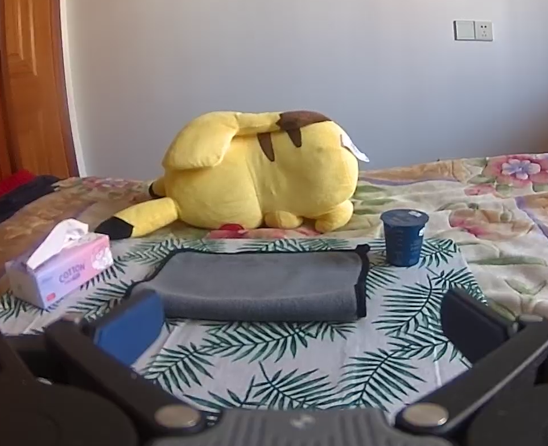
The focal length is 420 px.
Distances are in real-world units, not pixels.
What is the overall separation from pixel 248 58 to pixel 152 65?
471mm

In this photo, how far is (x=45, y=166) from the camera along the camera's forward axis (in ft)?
5.862

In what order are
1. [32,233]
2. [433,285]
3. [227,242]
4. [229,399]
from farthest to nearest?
[32,233], [227,242], [433,285], [229,399]

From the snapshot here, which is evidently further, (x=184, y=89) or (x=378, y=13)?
(x=184, y=89)

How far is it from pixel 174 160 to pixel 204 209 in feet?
0.353

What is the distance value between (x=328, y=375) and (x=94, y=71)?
1978mm

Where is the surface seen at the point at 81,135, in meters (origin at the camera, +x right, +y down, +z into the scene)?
(-1.017, -0.438, 2.014)

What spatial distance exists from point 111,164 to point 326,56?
119.0 centimetres

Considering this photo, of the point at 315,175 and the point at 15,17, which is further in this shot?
the point at 15,17

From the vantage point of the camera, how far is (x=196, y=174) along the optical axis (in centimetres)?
78.1

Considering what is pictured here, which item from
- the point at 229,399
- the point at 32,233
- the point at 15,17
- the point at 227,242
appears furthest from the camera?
the point at 15,17

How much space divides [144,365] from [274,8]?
62.98 inches

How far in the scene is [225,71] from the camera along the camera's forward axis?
1.754 metres

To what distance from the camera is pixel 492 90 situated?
1542 mm

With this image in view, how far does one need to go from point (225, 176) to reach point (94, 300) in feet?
1.142

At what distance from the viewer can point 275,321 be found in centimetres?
47.5

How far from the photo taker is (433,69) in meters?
1.569

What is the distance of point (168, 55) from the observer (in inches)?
69.89

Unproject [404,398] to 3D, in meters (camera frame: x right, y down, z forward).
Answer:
(0.113, 0.157, 0.337)

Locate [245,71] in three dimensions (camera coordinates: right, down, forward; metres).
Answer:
(-0.129, -0.650, 1.738)

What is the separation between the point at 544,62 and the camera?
1.437 m

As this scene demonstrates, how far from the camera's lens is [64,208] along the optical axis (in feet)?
3.031

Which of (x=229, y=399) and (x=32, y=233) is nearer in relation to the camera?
(x=229, y=399)
